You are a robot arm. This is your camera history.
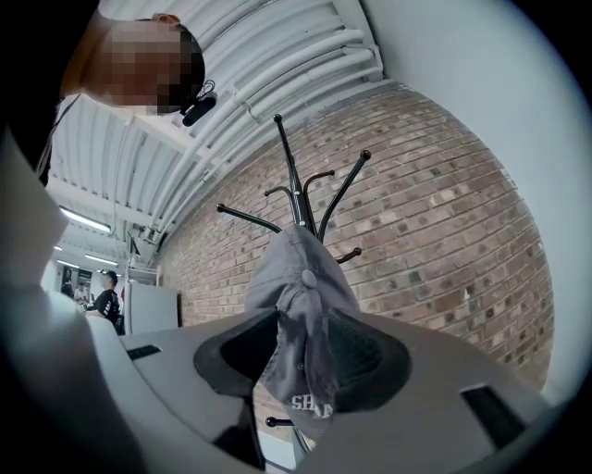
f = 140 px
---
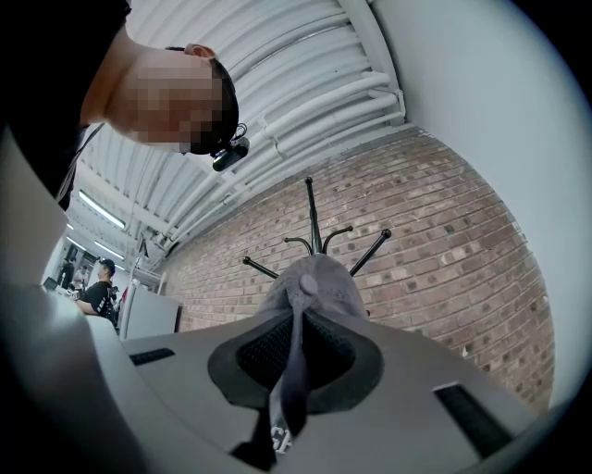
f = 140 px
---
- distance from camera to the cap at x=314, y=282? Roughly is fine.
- approx. 4 in
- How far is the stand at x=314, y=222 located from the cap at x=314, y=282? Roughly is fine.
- approx. 12 in
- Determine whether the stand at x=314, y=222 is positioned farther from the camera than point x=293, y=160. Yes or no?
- no
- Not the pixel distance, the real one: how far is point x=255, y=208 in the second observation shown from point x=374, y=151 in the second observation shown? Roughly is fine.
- approx. 44 in
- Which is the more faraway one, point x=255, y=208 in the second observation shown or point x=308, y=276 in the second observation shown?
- point x=255, y=208 in the second observation shown
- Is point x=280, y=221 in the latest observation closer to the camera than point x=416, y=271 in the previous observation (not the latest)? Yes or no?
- no
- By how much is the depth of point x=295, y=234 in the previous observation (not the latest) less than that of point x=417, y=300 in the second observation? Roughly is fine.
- 10 in
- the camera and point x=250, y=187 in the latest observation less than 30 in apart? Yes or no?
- no
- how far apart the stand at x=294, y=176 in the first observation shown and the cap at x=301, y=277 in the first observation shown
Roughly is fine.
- approx. 13 in
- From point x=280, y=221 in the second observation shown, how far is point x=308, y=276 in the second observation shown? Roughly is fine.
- approx. 35 in
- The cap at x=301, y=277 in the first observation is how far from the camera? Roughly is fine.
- approx. 5 in
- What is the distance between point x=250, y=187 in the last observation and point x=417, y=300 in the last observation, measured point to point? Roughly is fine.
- approx. 58 in
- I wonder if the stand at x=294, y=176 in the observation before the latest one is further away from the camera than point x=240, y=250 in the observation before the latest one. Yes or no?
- no
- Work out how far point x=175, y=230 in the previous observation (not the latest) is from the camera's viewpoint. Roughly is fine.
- approx. 76 in
